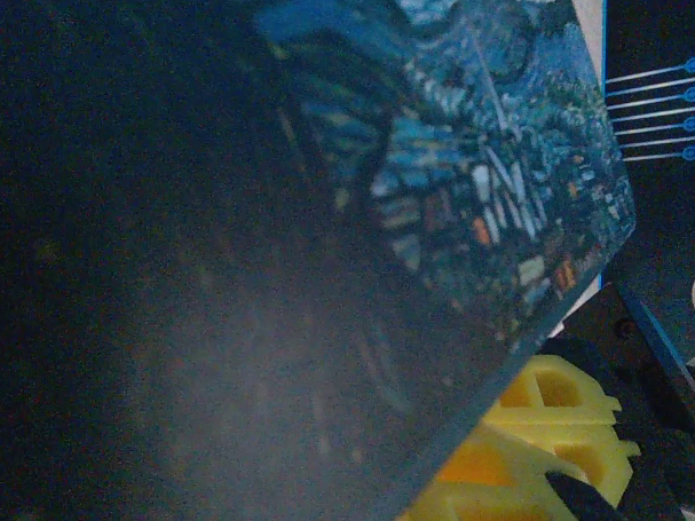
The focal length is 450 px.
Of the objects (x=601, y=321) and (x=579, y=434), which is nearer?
(x=579, y=434)

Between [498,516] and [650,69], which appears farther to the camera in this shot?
[650,69]

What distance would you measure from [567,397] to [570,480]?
62mm

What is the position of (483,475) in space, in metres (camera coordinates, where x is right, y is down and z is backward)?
(0.019, 0.030, -0.062)

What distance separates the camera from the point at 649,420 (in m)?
0.115

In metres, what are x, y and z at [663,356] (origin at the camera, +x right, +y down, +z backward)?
(0.090, 0.028, -0.127)

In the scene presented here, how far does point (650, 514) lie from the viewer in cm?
9.5

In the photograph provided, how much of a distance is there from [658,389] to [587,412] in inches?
1.15

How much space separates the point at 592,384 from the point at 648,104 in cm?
63.1

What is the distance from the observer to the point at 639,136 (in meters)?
0.599

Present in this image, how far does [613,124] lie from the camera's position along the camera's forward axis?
0.619 meters

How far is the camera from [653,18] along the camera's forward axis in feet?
1.925

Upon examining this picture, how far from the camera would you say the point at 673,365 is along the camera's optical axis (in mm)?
126

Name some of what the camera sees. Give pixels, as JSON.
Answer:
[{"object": "box", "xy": [434, 155]}]

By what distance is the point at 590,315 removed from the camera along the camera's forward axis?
0.148 metres

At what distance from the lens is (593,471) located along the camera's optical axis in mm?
102

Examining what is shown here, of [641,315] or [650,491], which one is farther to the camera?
[641,315]
